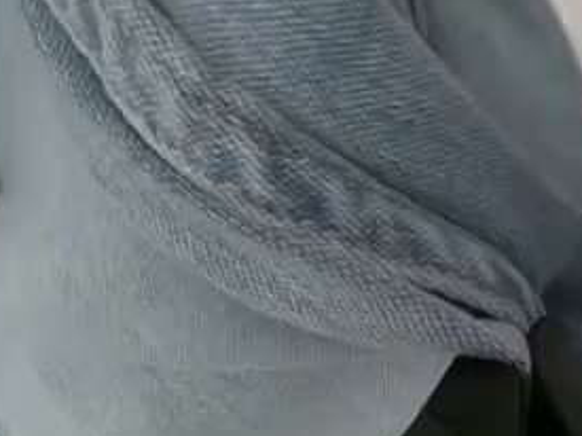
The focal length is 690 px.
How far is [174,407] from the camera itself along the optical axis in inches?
6.32

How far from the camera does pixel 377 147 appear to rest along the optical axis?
0.124 m

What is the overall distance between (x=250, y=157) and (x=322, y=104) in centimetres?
1.6

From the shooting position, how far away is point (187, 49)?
12.8cm

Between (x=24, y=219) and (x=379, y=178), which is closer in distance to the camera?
(x=379, y=178)

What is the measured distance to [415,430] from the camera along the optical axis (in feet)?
0.225

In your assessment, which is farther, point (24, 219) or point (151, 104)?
point (24, 219)

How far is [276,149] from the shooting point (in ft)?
0.405

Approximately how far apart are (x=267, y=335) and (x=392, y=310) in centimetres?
3.9

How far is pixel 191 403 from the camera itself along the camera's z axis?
15.8cm

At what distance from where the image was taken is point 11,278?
0.188m

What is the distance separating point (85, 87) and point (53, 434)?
94 mm

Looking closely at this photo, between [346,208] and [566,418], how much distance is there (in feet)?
0.194

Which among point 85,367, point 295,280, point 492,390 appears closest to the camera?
point 492,390

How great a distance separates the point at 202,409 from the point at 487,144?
8.5cm

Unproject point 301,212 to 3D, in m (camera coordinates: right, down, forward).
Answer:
(0.002, -0.001, 0.122)

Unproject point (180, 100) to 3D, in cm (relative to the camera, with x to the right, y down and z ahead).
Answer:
(-1.8, -2.0, 12.8)

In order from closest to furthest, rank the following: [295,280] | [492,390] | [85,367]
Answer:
[492,390]
[295,280]
[85,367]

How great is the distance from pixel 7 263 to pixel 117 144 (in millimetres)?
70

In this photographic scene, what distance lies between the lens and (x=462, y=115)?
12.6 centimetres

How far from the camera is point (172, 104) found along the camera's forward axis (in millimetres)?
128

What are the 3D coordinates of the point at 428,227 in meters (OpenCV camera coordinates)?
(0.024, 0.002, 0.117)
